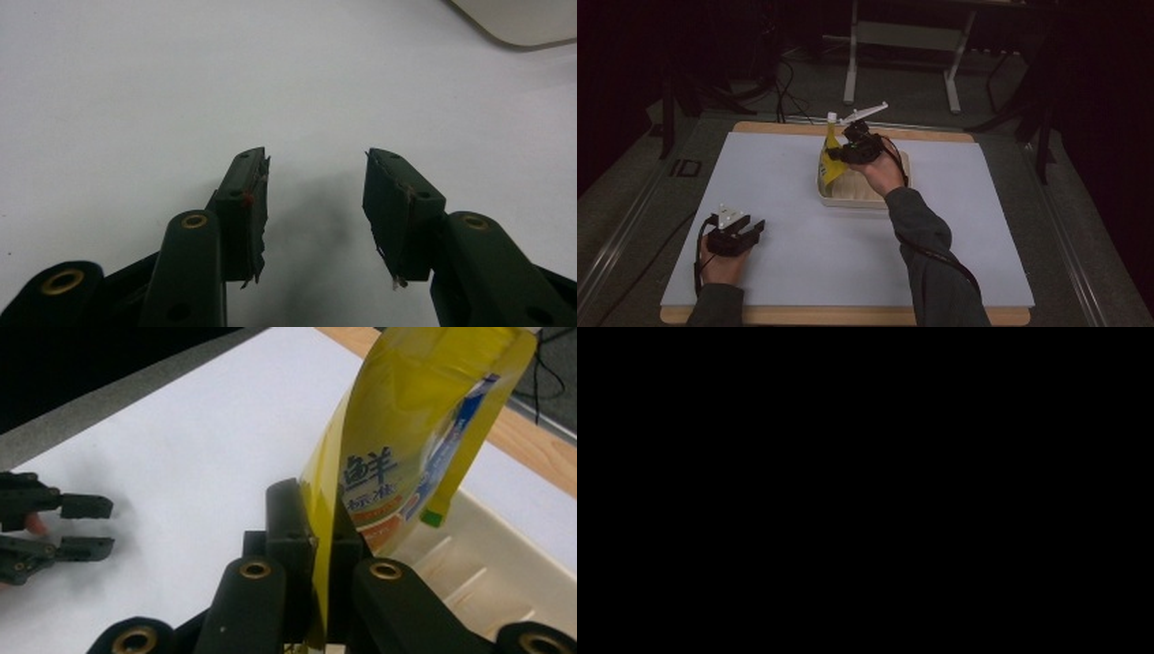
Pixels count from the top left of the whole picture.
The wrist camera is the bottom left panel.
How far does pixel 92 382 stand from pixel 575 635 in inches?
50.25

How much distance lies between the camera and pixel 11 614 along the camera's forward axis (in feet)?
0.956

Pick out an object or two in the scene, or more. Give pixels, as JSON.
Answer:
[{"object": "yellow pouch", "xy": [411, 427]}]

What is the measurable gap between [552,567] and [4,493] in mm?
359

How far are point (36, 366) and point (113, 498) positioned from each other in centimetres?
89.2

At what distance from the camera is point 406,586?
0.069 metres

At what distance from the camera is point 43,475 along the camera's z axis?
36.9 centimetres

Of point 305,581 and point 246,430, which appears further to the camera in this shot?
point 246,430

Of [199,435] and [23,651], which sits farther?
[199,435]

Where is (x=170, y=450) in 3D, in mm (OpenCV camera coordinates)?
(-121, -40, 374)

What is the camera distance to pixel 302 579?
8.1 cm

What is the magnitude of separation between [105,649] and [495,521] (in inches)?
8.26

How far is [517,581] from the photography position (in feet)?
0.706

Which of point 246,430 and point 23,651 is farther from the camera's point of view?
point 246,430

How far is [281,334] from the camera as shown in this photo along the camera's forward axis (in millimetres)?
455

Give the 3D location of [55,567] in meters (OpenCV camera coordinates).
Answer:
(-0.205, 0.068, 0.311)

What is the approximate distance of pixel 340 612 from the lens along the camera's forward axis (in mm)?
82

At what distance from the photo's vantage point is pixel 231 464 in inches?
14.09
